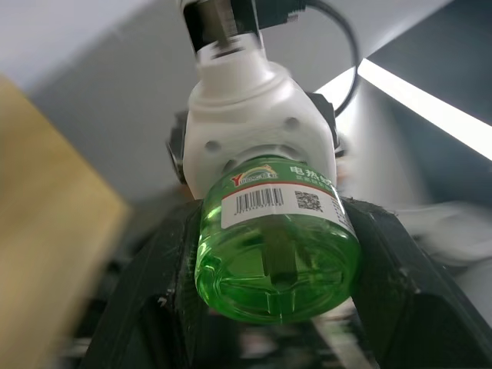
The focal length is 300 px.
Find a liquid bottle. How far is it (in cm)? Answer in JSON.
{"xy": [306, 267], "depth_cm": 7.2}
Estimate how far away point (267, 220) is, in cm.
6.5
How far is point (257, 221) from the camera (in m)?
0.066
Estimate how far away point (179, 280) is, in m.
0.061
